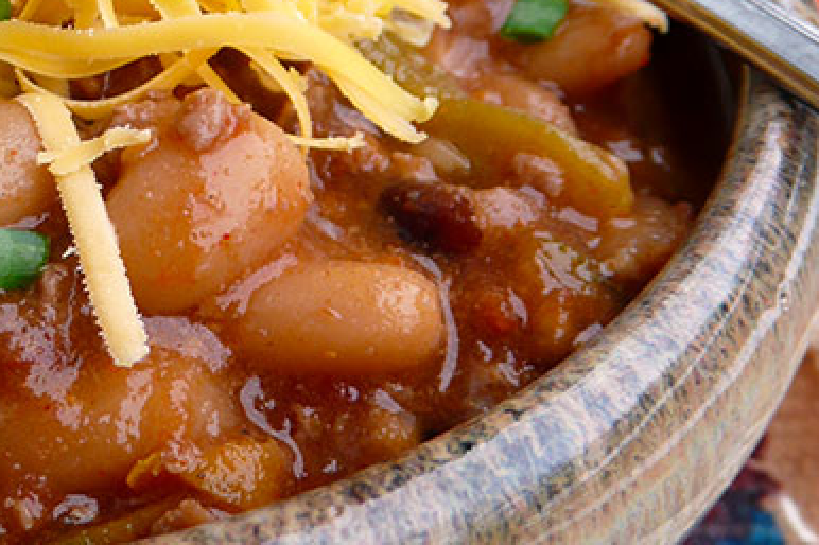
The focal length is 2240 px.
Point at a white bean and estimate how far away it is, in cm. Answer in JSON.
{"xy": [342, 319], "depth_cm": 14.9}
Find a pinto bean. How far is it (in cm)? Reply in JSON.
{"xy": [90, 425], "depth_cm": 14.3}
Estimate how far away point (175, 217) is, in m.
0.147
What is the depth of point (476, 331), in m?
0.157
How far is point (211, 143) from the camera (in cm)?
14.8
